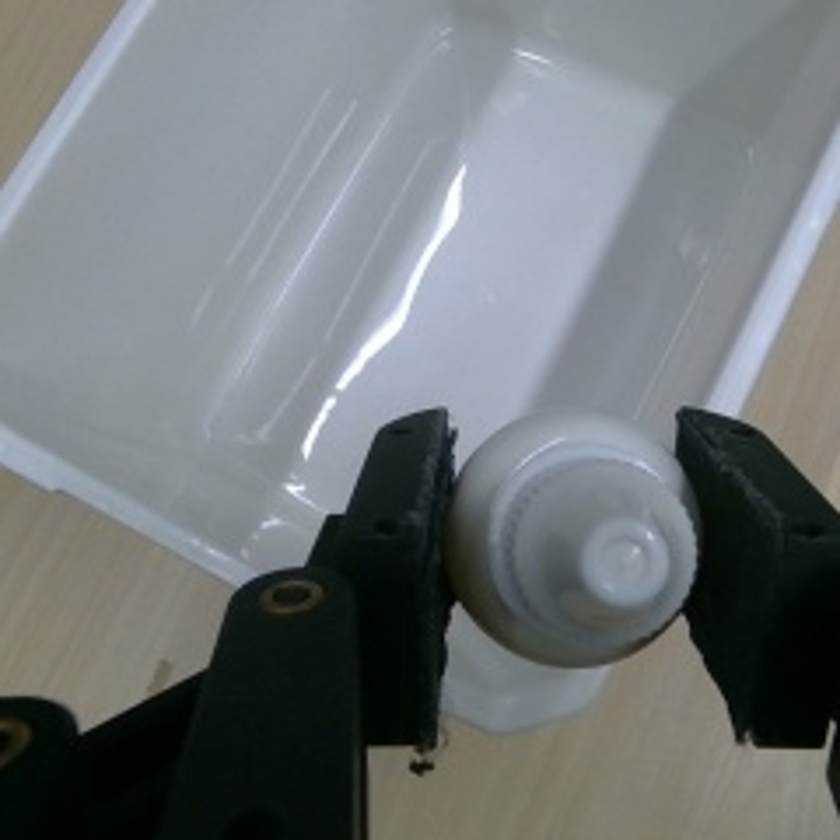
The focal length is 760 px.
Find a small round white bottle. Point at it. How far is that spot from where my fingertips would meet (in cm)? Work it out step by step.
Where the fingertips would meet: pixel (561, 471), depth ≈ 11.4 cm
Small round white bottle: pixel (568, 537), depth ≈ 8.1 cm
Forward = object depth − fingertip depth = 8.1 − 11.4 = -3.3 cm
Right of the fingertips ≈ -0.2 cm
Down from the fingertips ≈ 0.5 cm
Straight-line distance = √(forward² + right² + down²) = √((-3.3)² + (-0.2)² + 0.5²) = 3.3 cm
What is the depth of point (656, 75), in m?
0.305
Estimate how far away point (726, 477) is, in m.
0.089
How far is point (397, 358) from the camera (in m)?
0.303
